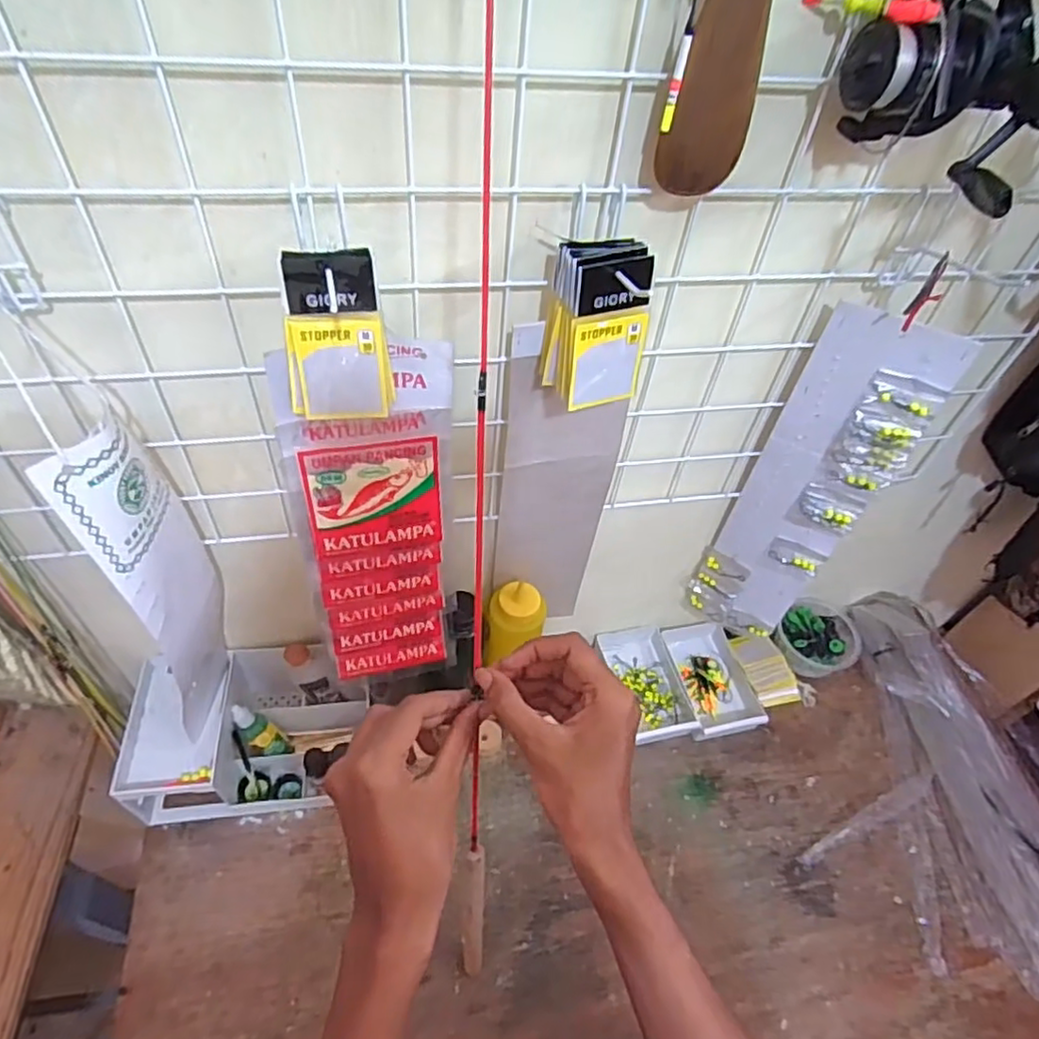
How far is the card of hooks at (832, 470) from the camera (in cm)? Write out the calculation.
Edge pixels: (915, 325), (739, 632)
Real span ≈ 33.2 cm
Span in the image = √((915 - 739)² + (632 - 325)²) = 354 px
Focal length ≈ 660 px
Distance from the camera = focal length · real span / span in the image = 660 · 33.2 / 354 = 61.9 cm
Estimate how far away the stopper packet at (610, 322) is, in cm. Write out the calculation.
Edge pixels: (616, 256), (601, 404)
Real span ≈ 9.3 cm
Span in the image = √((616 - 601)² + (404 - 256)²) = 149 px
Distance from the camera = focal length · real span / span in the image = 660 · 9.3 / 149 = 41.2 cm
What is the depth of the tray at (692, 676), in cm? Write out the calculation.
Edge pixels: (595, 639), (768, 720)
Real span ≈ 23.7 cm
Span in the image = √((768 - 595)² + (720 - 639)²) = 191 px
Distance from the camera = focal length · real span / span in the image = 660 · 23.7 / 191 = 81.9 cm
